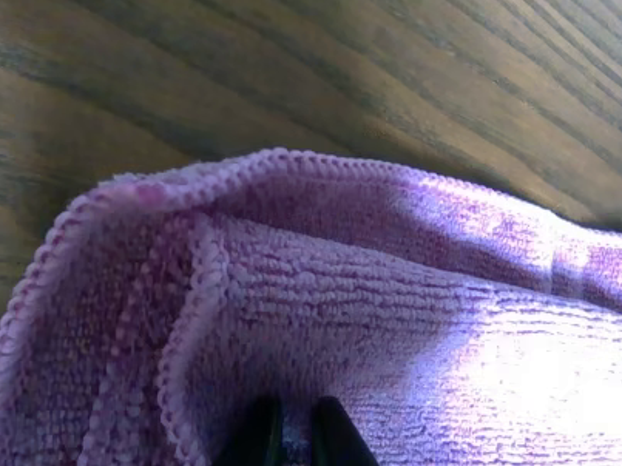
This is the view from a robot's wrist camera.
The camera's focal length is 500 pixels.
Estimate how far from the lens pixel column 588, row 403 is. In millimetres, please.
150 mm
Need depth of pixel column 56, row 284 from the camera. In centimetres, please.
7.2 cm
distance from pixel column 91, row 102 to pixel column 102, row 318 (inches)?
1.4 in
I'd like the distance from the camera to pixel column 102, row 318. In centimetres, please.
7.7 cm
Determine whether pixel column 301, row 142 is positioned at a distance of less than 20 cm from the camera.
yes
